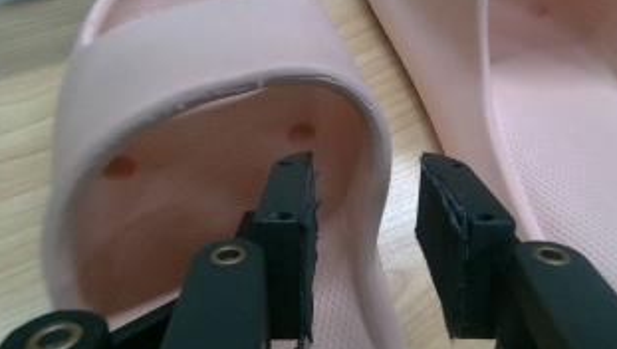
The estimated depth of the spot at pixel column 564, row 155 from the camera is 6.2 inches.
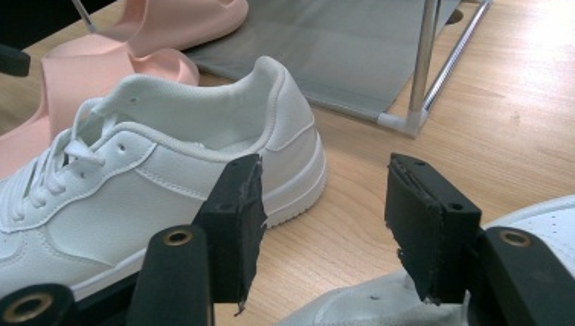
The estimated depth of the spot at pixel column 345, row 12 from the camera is 16.9 inches.
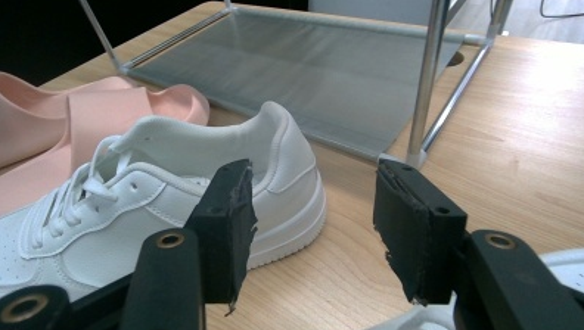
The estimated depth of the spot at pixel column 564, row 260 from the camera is 6.2 inches.
